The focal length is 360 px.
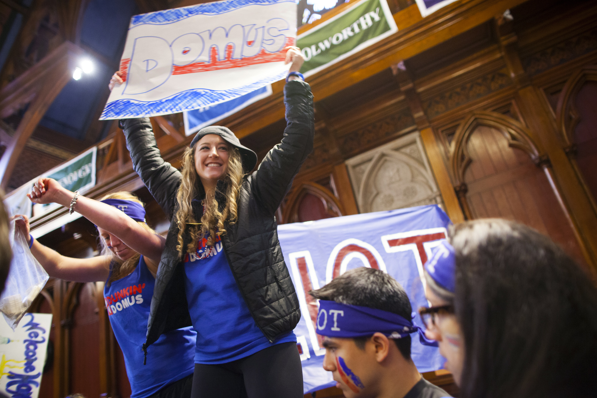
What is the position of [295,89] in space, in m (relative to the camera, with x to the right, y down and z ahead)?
(-0.01, -0.42, 1.38)

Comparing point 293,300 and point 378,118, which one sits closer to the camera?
point 293,300

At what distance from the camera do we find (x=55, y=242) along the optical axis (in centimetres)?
581

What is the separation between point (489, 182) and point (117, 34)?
8306 mm

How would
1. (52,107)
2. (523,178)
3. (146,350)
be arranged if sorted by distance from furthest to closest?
1. (52,107)
2. (523,178)
3. (146,350)

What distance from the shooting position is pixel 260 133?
440cm

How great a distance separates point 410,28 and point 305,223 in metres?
2.38

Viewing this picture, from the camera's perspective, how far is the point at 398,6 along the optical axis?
388 cm

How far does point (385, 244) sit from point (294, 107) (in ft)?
5.32

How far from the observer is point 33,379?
9.89 feet

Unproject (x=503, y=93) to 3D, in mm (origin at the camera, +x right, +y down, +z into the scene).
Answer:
(2098, -1084, 3656)

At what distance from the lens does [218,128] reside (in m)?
1.52

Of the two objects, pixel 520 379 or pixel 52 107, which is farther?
pixel 52 107

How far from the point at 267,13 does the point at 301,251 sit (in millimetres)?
1590

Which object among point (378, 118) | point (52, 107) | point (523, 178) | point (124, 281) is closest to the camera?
point (124, 281)

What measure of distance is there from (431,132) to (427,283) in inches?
139

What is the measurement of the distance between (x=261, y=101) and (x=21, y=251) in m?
3.11

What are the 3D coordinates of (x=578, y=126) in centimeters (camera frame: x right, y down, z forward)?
(260, -68, 332)

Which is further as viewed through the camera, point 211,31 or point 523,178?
point 523,178

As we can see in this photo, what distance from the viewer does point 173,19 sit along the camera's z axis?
6.32 feet

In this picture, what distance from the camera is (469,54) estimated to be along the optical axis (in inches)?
151

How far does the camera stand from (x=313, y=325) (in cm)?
250

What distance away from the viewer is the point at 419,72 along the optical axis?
399 cm
